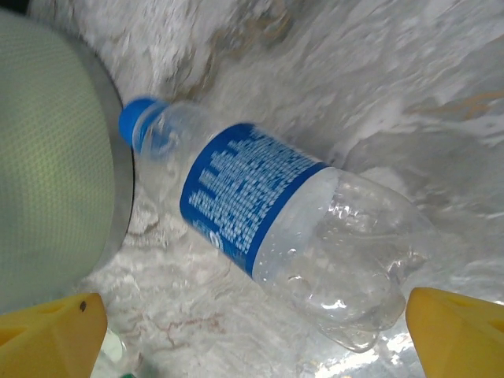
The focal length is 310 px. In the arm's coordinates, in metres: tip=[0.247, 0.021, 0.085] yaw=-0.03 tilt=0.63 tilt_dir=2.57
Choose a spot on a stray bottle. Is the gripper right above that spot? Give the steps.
Stray bottle: pixel (329, 240)
Where the gripper would land: (278, 287)
Offset right in the picture: about 0.015 m
Offset up in the picture: about 0.017 m
Picture right, in the arm's axes = (cos(yaw), sin(yaw)) = (cos(-0.03), sin(-0.03)) = (1.000, -0.030)
Picture up, in the arm's axes = (-sin(yaw), cos(yaw)) = (0.030, 1.000)
Move = offset right * picture right + offset up * picture up = 0.015 * (1.000, -0.030) + 0.017 * (0.030, 1.000) = (0.016, 0.017) m
Goal = tip + move = (0.247, 0.021) + (0.016, 0.017) = (0.263, 0.038) m
Distance to move = sqrt(0.016^2 + 0.017^2) = 0.023 m
Lined up (within 0.02 m)? 0.023 >= 0.02, so no
